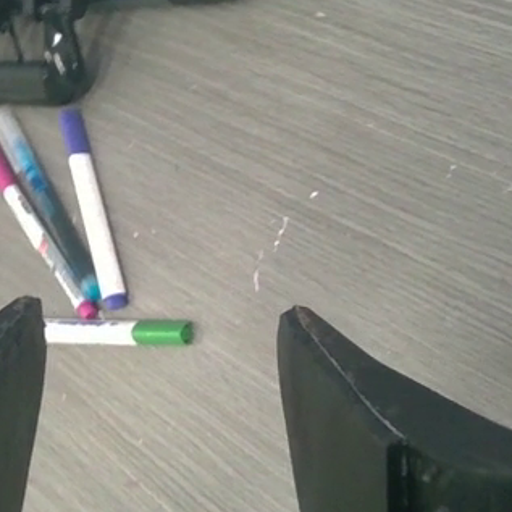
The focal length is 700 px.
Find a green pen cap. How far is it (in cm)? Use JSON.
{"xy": [154, 331], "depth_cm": 36.4}
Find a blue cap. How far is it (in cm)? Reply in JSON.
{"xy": [73, 123], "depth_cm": 41.2}
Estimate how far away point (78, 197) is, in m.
0.399
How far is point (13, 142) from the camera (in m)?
0.433
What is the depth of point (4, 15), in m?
0.420
